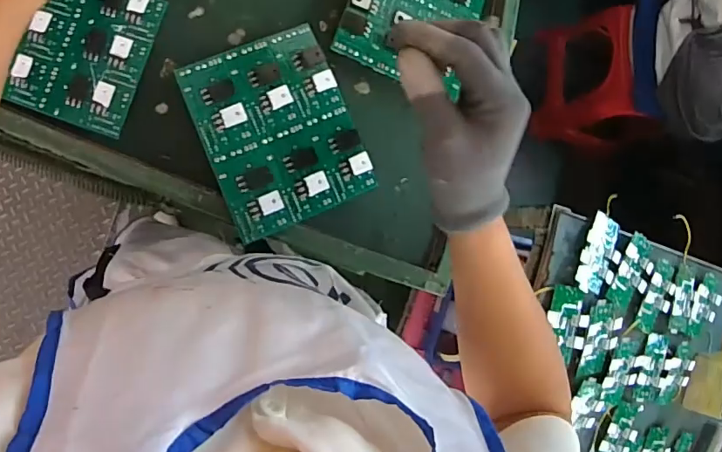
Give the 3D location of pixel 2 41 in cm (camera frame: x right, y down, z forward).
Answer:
(-23.4, -11.8, 28.5)

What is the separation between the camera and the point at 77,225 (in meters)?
0.41

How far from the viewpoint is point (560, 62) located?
4.883ft

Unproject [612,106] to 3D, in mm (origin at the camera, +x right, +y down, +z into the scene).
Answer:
(674, -260, 1288)

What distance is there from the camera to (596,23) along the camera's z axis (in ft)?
4.42

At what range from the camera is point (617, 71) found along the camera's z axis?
4.115 ft

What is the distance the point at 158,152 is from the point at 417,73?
264 millimetres

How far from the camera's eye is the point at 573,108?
4.672 ft

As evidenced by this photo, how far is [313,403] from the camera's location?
0.822 feet

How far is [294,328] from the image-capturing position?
0.28 metres

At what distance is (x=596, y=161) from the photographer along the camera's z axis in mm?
1370

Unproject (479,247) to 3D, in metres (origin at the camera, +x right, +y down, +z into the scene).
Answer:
(0.080, 0.017, 0.358)

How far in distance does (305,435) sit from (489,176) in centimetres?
18.5

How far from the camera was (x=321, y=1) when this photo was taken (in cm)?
49.7
